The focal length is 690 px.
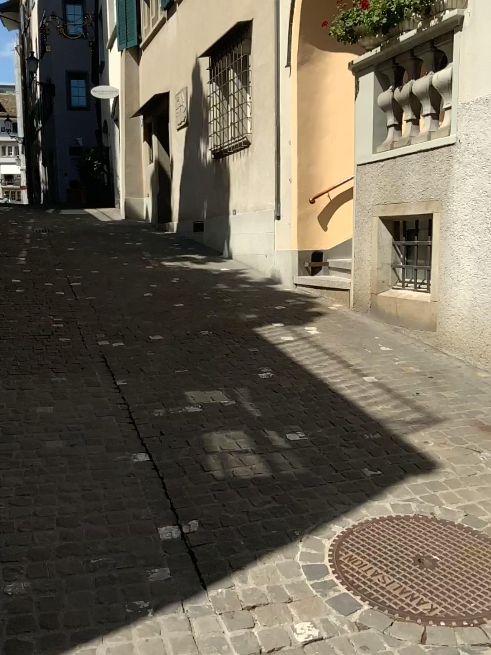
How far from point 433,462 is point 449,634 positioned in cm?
135

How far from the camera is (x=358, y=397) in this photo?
4429mm

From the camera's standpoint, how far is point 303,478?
3290 millimetres

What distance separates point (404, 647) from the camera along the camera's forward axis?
2.12 metres

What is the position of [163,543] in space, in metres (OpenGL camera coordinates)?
(-0.33, -0.86, -2.73)

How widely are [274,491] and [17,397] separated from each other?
1952 millimetres

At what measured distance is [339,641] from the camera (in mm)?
2153

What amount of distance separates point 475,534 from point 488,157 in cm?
301

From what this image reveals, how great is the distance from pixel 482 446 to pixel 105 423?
2.09m

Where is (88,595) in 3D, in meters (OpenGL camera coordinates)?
(-0.54, -0.92, -2.35)

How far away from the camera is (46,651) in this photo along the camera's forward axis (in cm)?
206

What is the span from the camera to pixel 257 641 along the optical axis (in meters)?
2.15

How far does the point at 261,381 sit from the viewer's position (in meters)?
4.76

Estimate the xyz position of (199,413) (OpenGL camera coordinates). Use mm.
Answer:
(-276, -517, -4141)

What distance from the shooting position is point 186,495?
3.14 metres

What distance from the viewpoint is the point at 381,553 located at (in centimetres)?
264
